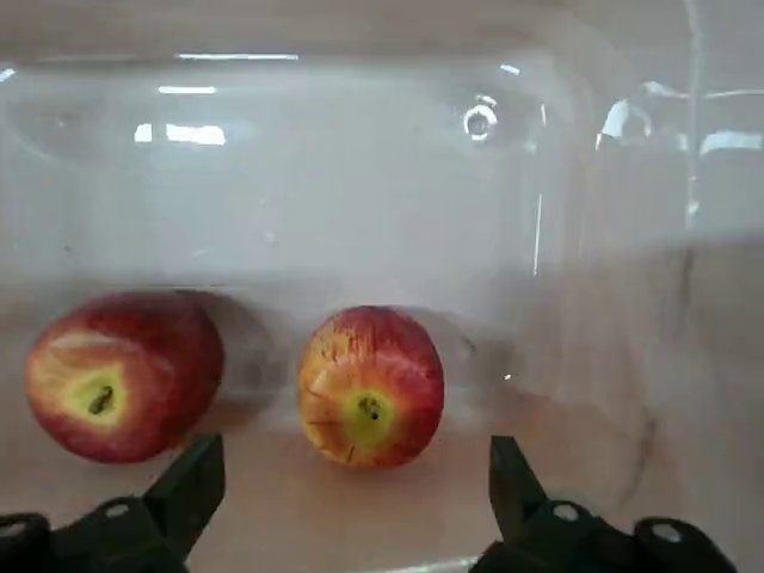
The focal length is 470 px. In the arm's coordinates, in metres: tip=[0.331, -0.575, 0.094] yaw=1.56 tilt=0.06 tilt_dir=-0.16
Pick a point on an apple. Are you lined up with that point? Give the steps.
Apple: at (369, 383)
Spot straight below the gripper: (365, 406)
Error right in the picture: about 0.002 m
Error up in the picture: about 0.009 m
Picture right, in the arm's axes = (cos(yaw), sin(yaw)) = (cos(1.56), sin(1.56)) = (0.011, 1.000)
Picture up, in the arm's axes = (-sin(yaw), cos(yaw)) = (-1.000, 0.011)
Move = error right * picture right + error up * picture up = 0.002 * (0.011, 1.000) + 0.009 * (-1.000, 0.011) = (-0.009, 0.002) m
Goal = tip + move = (0.331, -0.575) + (-0.009, 0.002) = (0.322, -0.573) m
Distance to move = sqrt((-0.009)^2 + 0.002^2) = 0.009 m
Lined up (within 0.02 m)? 0.009 < 0.02, so yes
